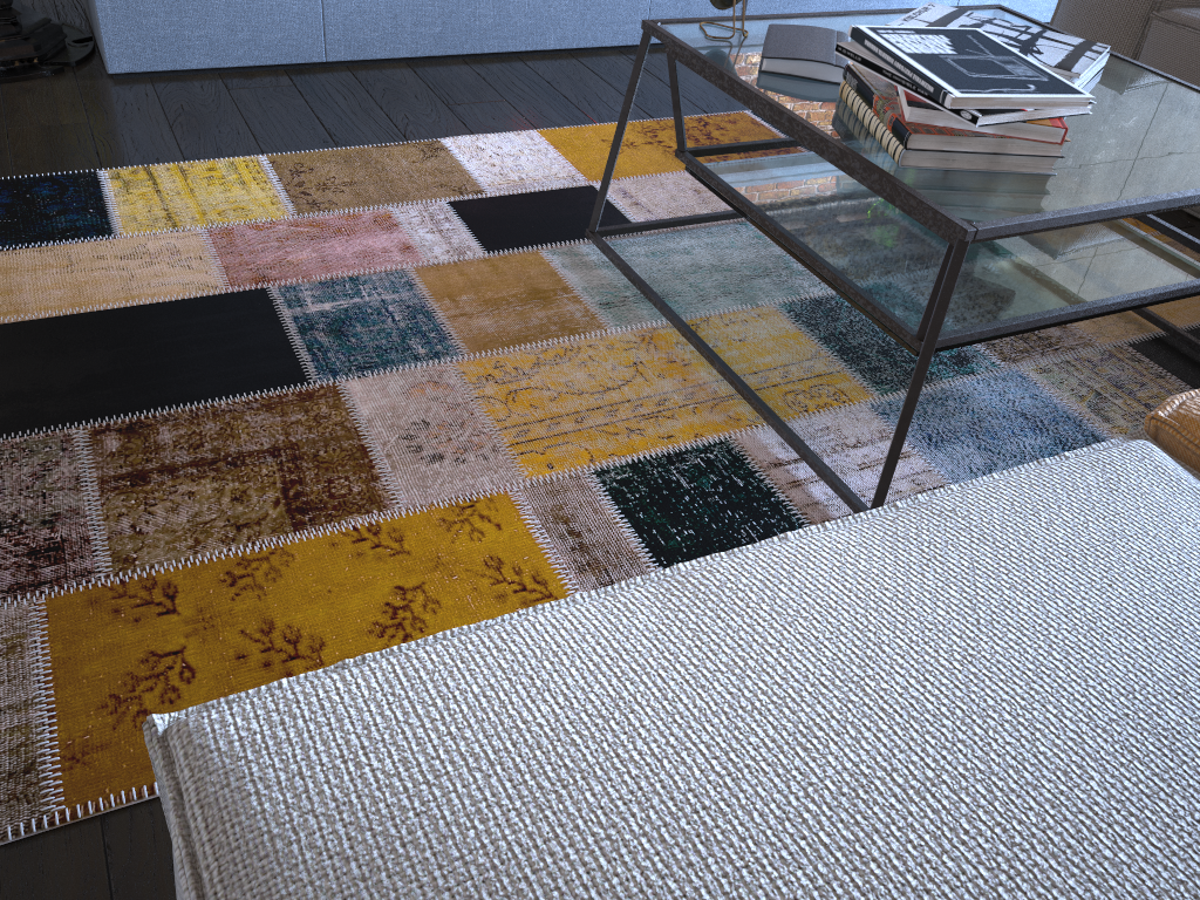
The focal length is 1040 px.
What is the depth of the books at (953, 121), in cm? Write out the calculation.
Edges: (899, 103), (1066, 137)
True size ≈ 21.9 cm
Size in pixels = sqrt((1066 - 899)^2 + (137 - 103)^2) = 170 px
Distance from the camera = focal length * true size / size in pixels = 1040 * 21.9 / 170 = 134.0 cm
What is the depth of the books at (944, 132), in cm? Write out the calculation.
Edges: (843, 79), (1063, 139)
True size ≈ 29.5 cm
Size in pixels = sqrt((1063 - 843)^2 + (139 - 79)^2) = 228 px
Distance from the camera = focal length * true size / size in pixels = 1040 * 29.5 / 228 = 134.6 cm
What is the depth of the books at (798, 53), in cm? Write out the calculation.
Edges: (763, 46), (847, 61)
True size ≈ 12.8 cm
Size in pixels = sqrt((847 - 763)^2 + (61 - 46)^2) = 85 px
Distance from the camera = focal length * true size / size in pixels = 1040 * 12.8 / 85 = 156.6 cm
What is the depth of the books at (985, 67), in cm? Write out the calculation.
Edges: (852, 28), (1089, 101)
True size ≈ 31.4 cm
Size in pixels = sqrt((1089 - 852)^2 + (101 - 28)^2) = 248 px
Distance from the camera = focal length * true size / size in pixels = 1040 * 31.4 / 248 = 131.7 cm
